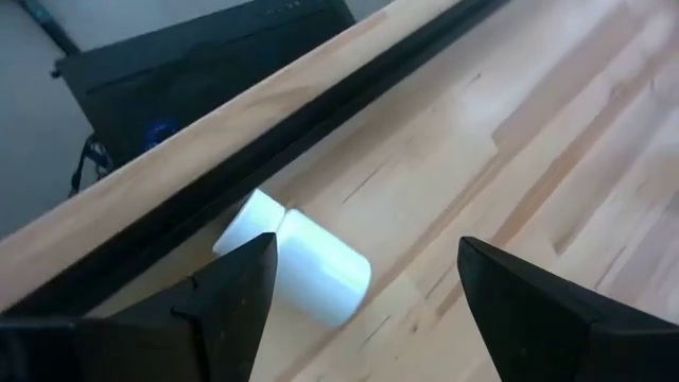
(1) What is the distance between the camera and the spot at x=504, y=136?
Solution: ~10.0 in
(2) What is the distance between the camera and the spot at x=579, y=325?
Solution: ~2.4 in
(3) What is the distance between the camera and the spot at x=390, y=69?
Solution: ~8.5 in
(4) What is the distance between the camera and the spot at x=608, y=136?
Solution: ~11.8 in
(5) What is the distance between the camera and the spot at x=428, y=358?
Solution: ~8.6 in
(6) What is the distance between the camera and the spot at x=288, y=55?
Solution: ~21.9 in
